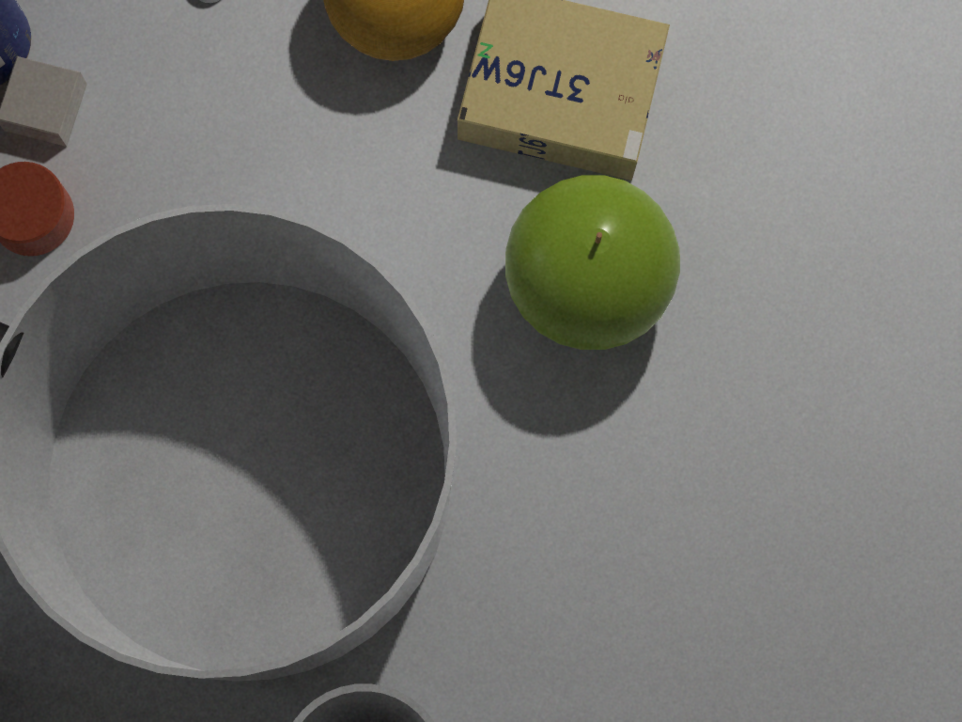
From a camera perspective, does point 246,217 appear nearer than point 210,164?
Yes

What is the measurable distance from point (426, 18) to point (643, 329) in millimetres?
181

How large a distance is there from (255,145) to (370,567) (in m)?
0.218

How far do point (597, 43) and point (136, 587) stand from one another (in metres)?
0.341

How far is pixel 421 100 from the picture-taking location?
915 mm

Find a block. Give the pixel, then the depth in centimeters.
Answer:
(41, 101), 89.4 centimeters

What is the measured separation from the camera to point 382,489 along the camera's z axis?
870mm

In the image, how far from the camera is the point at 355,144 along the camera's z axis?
91.0cm

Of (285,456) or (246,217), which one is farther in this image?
(285,456)

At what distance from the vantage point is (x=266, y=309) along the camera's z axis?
2.912 ft

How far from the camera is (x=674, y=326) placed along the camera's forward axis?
89.1 cm

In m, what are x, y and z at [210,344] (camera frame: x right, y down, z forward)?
(-0.130, -0.008, 0.884)

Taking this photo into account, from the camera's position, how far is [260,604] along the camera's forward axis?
2.816 feet

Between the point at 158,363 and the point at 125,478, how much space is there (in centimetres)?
5.8

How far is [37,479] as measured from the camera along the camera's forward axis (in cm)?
84.5

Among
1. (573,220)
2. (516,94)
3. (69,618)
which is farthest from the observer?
(516,94)

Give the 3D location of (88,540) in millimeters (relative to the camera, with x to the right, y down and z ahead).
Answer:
(-185, 84, 864)

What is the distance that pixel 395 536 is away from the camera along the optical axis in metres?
0.865
